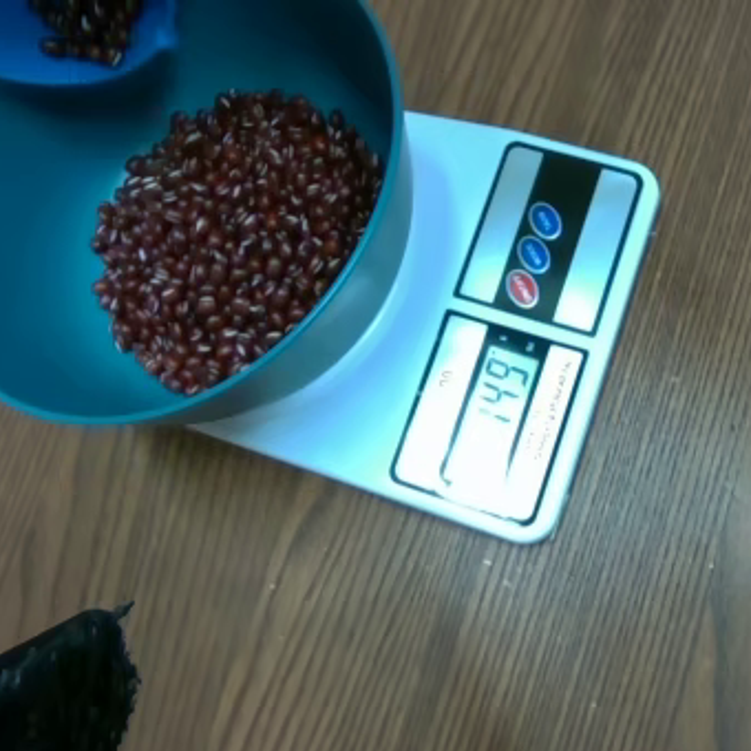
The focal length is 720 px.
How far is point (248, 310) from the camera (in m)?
0.251
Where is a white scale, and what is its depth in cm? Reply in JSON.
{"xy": [442, 420], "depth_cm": 26.6}
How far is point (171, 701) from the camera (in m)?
0.282
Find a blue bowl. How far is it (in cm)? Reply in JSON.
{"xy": [34, 144], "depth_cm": 26.3}
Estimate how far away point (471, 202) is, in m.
0.282
